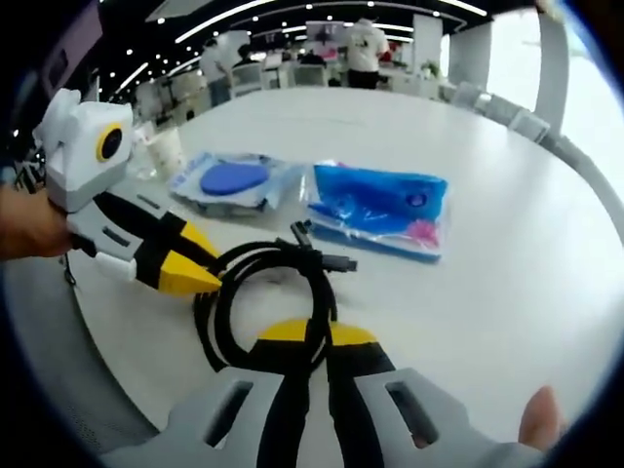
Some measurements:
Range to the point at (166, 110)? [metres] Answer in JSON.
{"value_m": 3.349}
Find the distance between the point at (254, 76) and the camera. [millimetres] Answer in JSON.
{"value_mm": 2115}
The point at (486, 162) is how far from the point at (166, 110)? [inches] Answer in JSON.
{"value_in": 222.9}
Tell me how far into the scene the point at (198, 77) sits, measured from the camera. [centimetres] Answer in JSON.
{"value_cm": 301.9}
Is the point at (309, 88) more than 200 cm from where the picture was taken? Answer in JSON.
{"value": false}
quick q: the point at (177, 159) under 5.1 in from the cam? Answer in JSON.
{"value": false}
